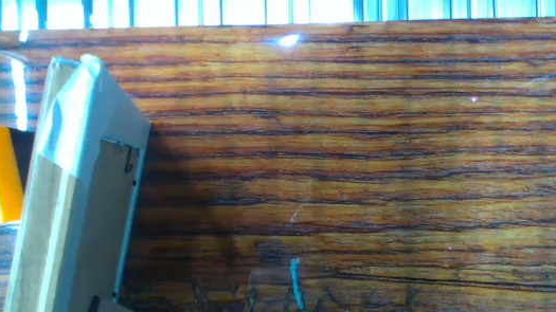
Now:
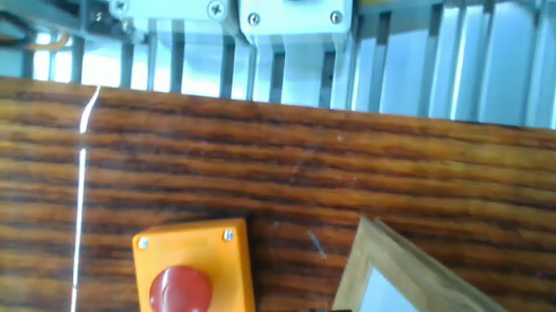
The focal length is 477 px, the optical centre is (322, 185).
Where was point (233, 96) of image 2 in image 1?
[4, 29]
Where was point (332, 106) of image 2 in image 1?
[94, 26]
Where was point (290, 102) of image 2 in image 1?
[56, 27]
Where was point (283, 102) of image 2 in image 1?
[49, 27]
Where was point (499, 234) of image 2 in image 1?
[262, 122]
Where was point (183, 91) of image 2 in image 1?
out of view
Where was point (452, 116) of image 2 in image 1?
[204, 23]
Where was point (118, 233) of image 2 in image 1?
out of view
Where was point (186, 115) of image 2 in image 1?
out of view
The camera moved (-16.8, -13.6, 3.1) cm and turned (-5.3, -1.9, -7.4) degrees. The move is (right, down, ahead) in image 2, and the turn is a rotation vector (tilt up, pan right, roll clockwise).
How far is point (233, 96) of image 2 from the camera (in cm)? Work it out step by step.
Match in image 1: (4, 29)
Lens distortion: small
Corrected for the turn = (4, 29) rotated by (5.3, 1.9, 7.4) degrees = (40, -58)
Disparity in x = 40 − 233 = -193 px
Pixels from centre = 40 − 322 = -282 px
Depth = (focal length × move right − pixels from centre × move ahead) / disparity = (477 × (-16.8) − (-282) × 3.1) / (-193) = (-8013.6 − (-874.2)) / (-193) = -7139.4 / (-193) = 37.0 cm
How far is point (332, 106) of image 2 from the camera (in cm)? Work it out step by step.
Match in image 1: (94, 26)
Lens distortion: small
Corrected for the turn = (94, 26) rotated by (5.3, 1.9, 7.4) degrees = (130, -50)
Disparity in x = 130 − 332 = -202 px
Pixels from centre = 130 − 322 = -192 px
Depth = (focal length × move right − pixels from centre × move ahead) / disparity = (477 × (-16.8) − (-192) × 3.1) / (-202) = (-8013.6 − (-595.2)) / (-202) = -7418.4 / (-202) = 36.7 cm
